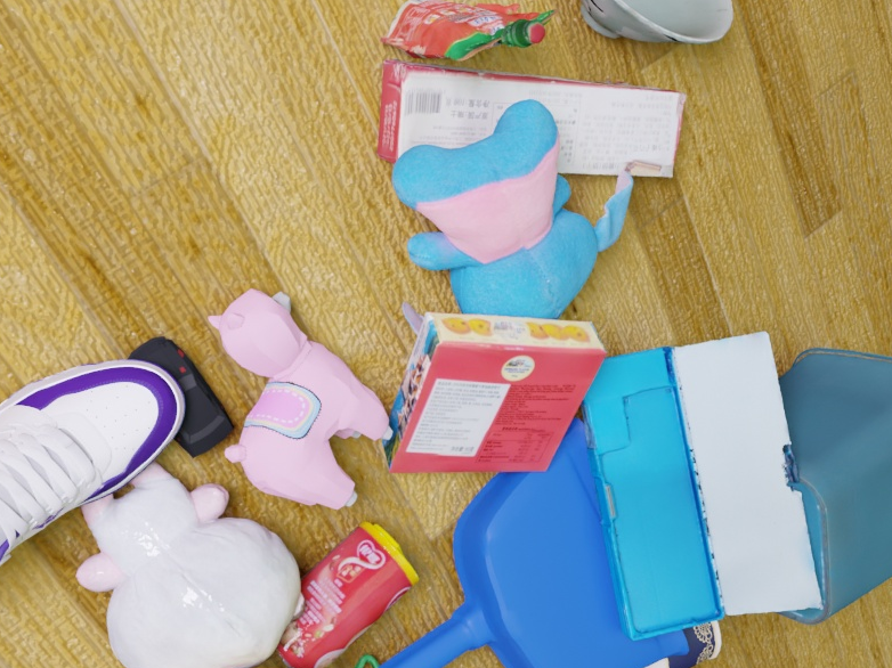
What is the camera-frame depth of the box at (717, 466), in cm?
90.7
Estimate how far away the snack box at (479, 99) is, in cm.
84.6
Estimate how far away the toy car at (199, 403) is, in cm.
74.2
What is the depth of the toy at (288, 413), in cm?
76.4
